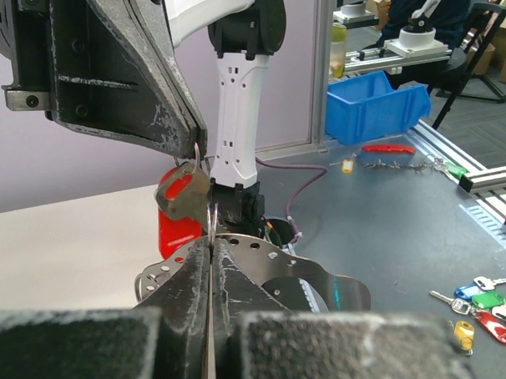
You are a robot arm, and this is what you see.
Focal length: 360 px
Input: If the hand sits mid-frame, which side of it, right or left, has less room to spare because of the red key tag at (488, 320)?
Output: right
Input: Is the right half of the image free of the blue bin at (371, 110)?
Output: no
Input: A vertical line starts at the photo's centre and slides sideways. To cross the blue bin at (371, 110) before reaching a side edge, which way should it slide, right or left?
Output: right
